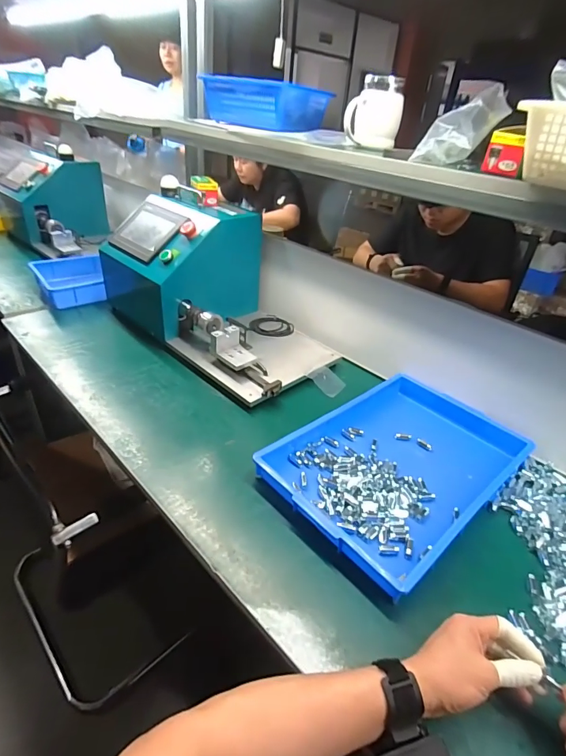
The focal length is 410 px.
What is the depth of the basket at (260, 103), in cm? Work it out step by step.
Edges: (202, 83), (334, 97)
True size: about 34.0 cm
Size in the image = sqrt((334 - 202)^2 + (97 - 83)^2) = 133 px
Distance from the camera = focal length * true size / size in the image = 410 * 34.0 / 133 = 104.8 cm
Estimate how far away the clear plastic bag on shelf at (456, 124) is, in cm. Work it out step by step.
Edges: (500, 83), (421, 163)
True size: about 18.2 cm
Size in the image = sqrt((500 - 421)^2 + (163 - 83)^2) = 112 px
Distance from the camera = focal length * true size / size in the image = 410 * 18.2 / 112 = 66.6 cm
